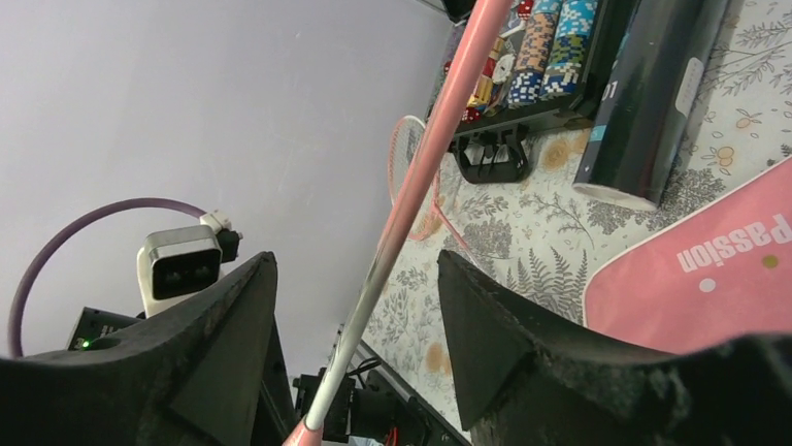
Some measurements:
[INFO] the pink cover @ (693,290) from gripper fingertips: 29.3 cm
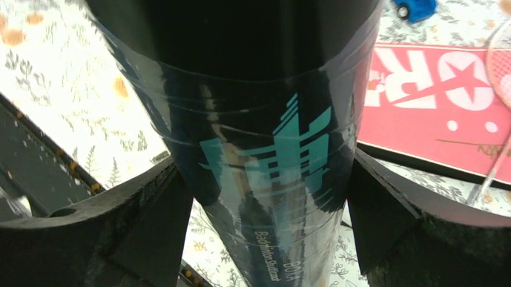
[INFO] the pink cover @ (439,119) from gripper fingertips: 40.2 cm
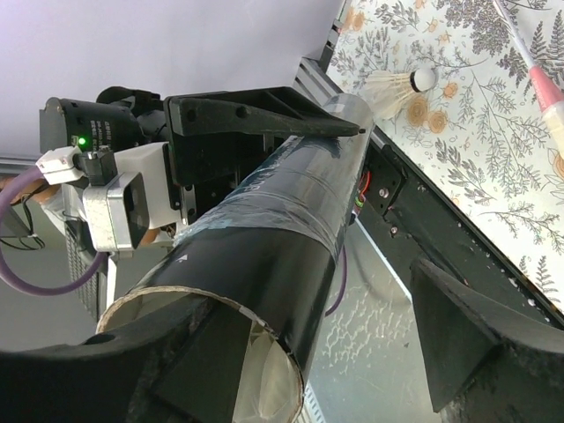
[INFO] the white shuttlecock @ (389,90) from gripper fingertips: 38.3 cm
